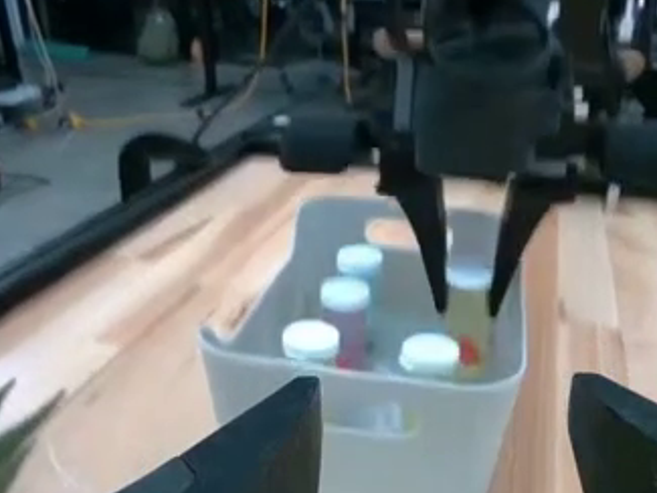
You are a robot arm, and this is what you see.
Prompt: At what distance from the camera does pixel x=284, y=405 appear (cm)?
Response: about 9.2 cm

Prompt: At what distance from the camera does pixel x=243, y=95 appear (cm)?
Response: about 478.8 cm

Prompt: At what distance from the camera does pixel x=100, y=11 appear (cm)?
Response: about 514.9 cm

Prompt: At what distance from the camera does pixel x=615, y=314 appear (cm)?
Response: about 46.7 cm

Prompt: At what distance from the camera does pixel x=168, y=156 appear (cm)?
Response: about 73.8 cm

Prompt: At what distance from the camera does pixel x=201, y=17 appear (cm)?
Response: about 501.5 cm

